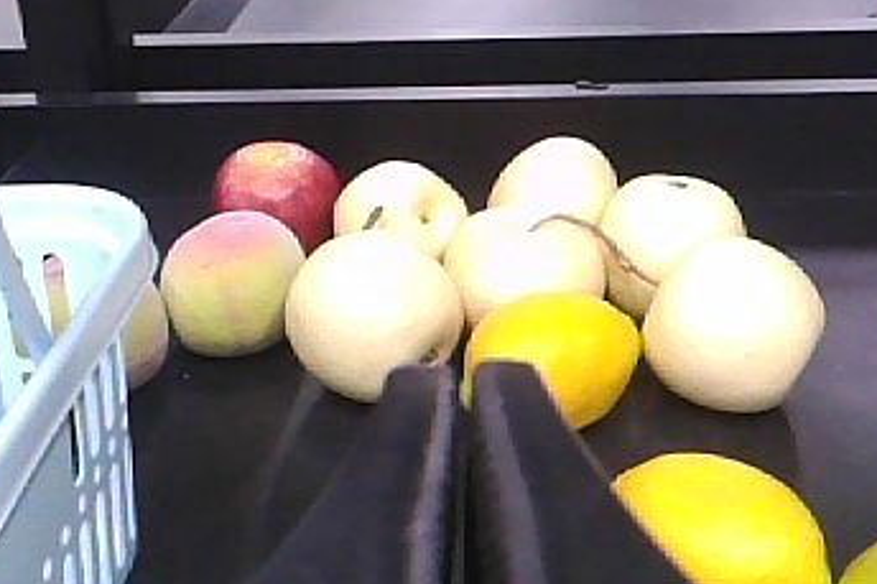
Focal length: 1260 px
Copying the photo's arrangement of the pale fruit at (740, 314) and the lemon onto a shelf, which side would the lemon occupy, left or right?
left
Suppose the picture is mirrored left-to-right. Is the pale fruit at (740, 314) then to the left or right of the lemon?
left
